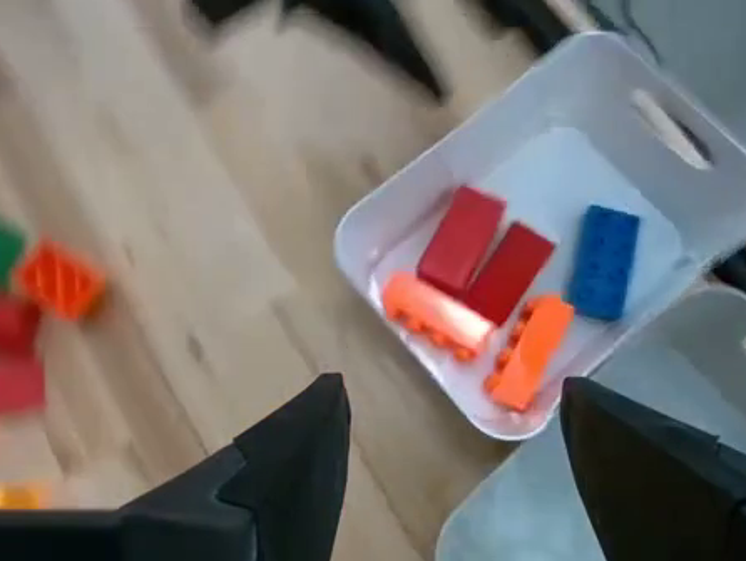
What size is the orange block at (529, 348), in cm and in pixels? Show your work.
Actual size ≈ 6.9 cm
Edges: (502, 405), (556, 295)
Apparent size = √((556 - 502)² + (405 - 295)²) = 123 px
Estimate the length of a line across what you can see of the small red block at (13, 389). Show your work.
Actual size ≈ 3.1 cm
Edges: (13, 359), (13, 412)
Apparent size = 412 - 359 = 53 px
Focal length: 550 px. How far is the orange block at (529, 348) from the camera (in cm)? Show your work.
Distance from the camera = focal length × actual size / apparent size = 550 × 6.9 / 123 = 30.9 cm
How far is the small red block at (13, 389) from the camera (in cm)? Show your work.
Distance from the camera = focal length × actual size / apparent size = 550 × 3.1 / 53 = 32.2 cm
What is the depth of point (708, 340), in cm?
31.4
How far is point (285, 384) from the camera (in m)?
0.328
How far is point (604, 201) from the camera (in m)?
0.347
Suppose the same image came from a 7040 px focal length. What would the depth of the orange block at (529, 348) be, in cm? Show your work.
Distance from the camera = focal length × actual size / apparent size = 7040 × 6.9 / 123 = 394.9 cm
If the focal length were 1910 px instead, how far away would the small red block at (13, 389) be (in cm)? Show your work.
Distance from the camera = focal length × actual size / apparent size = 1910 × 3.1 / 53 = 111.7 cm
